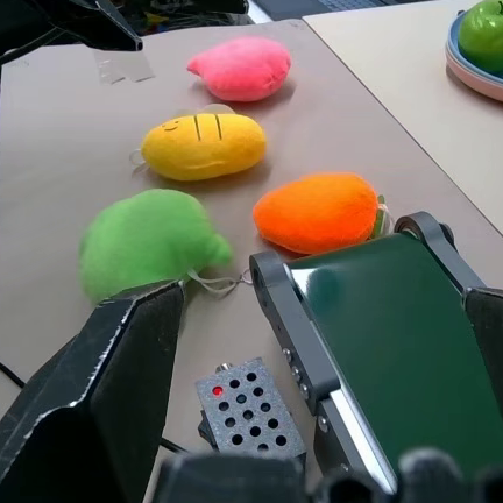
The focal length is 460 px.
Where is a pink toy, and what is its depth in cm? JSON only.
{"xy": [239, 65], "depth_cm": 45.5}
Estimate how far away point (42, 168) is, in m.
0.41
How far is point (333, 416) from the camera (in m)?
0.20
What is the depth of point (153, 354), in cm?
7.9
